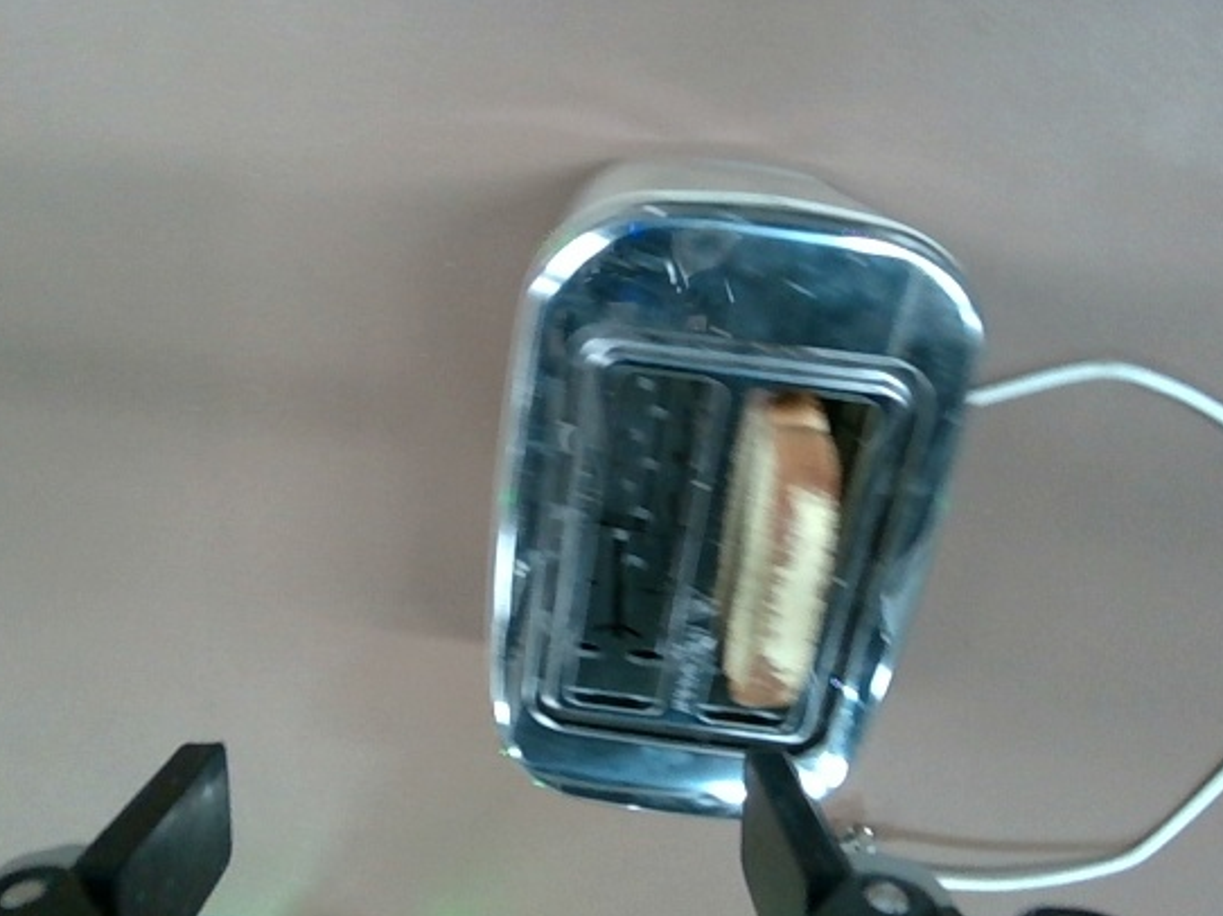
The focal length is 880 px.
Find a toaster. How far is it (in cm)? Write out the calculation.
Location: (592, 357)
Edges: (501, 445), (932, 534)
Size in pixels = sqrt((932 - 501)^2 + (534 - 445)^2) = 440 px
Real size: about 15.5 cm
Distance from the camera = focal length * real size / size in pixels = 880 * 15.5 / 440 = 31.0 cm
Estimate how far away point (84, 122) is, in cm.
44.7
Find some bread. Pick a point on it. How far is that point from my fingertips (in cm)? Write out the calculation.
Where the fingertips would meet: pixel (494, 768), depth: about 16.4 cm
Bread: pixel (784, 549), depth: about 27.2 cm
Forward = object depth - fingertip depth = 27.2 - 16.4 = 10.8 cm
Right of the fingertips: about 8.3 cm
Down from the fingertips: about -2.9 cm
Total distance = sqrt(forward^2 + right^2 + down^2) = sqrt(10.8^2 + 8.3^2 + (-2.9)^2) = 13.9 cm
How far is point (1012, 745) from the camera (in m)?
0.55
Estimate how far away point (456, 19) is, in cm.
41.6
